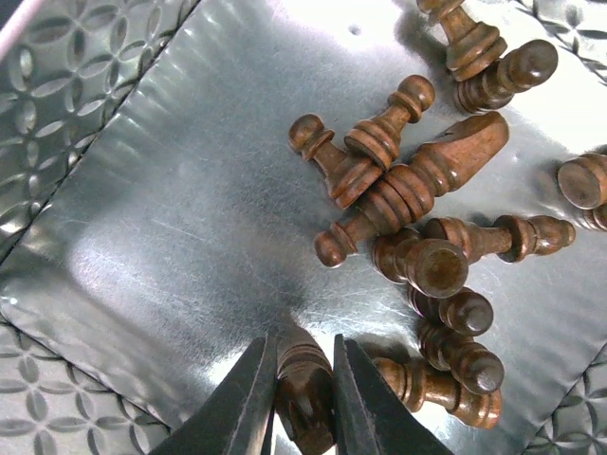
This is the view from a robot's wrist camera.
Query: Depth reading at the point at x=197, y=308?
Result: Roughly 4.4 in
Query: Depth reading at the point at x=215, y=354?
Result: Roughly 4.5 in
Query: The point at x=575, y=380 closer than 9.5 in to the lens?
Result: Yes
